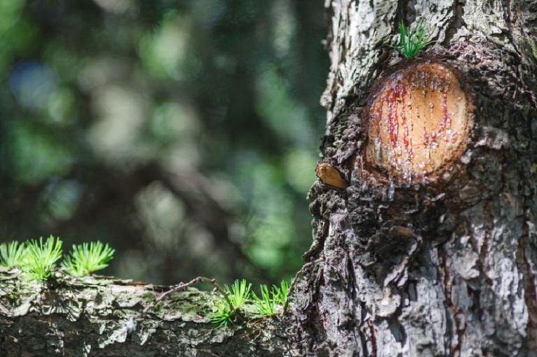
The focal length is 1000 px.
I'd like to know the distance between the small green sprout at (88, 258) and the oval cut on trunk at (417, 122). (in cm) Reply in plain English.

32.8 cm

Let me know the depth of the oval cut on trunk. (in cm) Reply in plain English.

Around 75.6 cm.

Looking at this photo, what's the depth of the small green sprout at (88, 258)? (in cm) Reply in plain English.

Approximately 89.6 cm.

Point (449, 135) is how far from the camera? (in cm) Reply in plain English.

74.4 cm, roughly.

Report the depth value at point (503, 247). (in cm) Reply in plain English.

Looks like 73.4 cm.

At what distance from the camera does point (512, 19) appear? (in cm) Reply in plain English.

81.0 cm.

What's the distance between point (425, 72) and point (512, 19)? (in cm) Reply in plain English.

It comes to 10.1 cm.

